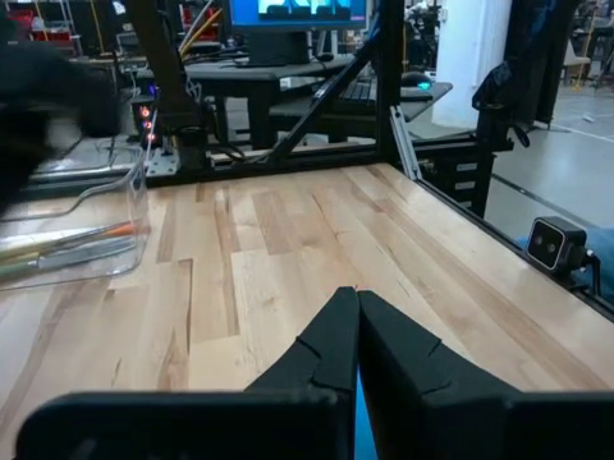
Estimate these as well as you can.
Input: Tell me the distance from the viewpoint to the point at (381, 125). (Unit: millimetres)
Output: 744 millimetres
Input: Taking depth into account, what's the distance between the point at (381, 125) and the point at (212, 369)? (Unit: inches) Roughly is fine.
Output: 23 inches
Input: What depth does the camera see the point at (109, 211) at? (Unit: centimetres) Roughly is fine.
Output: 50 centimetres
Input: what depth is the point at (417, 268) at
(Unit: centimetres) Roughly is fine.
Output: 36 centimetres
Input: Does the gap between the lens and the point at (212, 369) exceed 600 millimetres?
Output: No
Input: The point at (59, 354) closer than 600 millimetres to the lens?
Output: Yes
